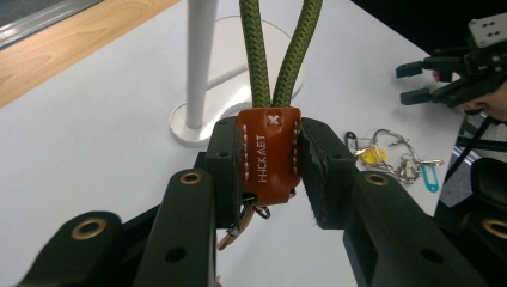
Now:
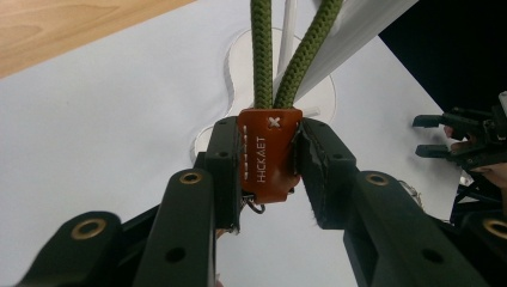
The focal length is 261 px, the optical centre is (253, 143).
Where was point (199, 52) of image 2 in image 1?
[171, 49]
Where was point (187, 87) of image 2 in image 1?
[163, 78]
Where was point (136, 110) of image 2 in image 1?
[123, 102]
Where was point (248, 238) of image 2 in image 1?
hidden
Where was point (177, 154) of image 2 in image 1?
[157, 131]
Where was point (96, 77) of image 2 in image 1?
[90, 82]
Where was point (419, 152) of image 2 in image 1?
[403, 101]
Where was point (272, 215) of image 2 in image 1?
hidden
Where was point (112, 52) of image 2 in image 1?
[101, 61]
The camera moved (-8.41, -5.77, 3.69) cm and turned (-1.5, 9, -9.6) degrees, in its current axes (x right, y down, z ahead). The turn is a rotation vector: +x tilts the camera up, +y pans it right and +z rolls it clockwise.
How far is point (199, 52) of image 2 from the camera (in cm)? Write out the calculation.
Same point in image 1: (171, 49)
Lens distortion: small
With the camera's turn undone = (171, 49) rotated by (1.5, -9, 9.6) degrees = (141, 18)
Disparity in x = 141 - 199 = -58 px
Pixels from centre = 141 - 253 = -112 px
Depth = (focal length * move right - pixels from centre * move ahead) / disparity = (261 * (-8.41) - (-112) * 3.69) / (-58) = (-2195.01 - (-413.28)) / (-58) = -1781.73 / (-58) = 30.7 cm
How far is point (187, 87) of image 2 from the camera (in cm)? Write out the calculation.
Same point in image 1: (163, 78)
Lens distortion: small
With the camera's turn undone = (163, 78) rotated by (1.5, -9, 9.6) degrees = (127, 47)
Disparity in x = 127 - 187 = -60 px
Pixels from centre = 127 - 253 = -126 px
Depth = (focal length * move right - pixels from centre * move ahead) / disparity = (261 * (-8.41) - (-126) * 3.69) / (-60) = (-2195.01 - (-464.94)) / (-60) = -1730.07 / (-60) = 28.8 cm
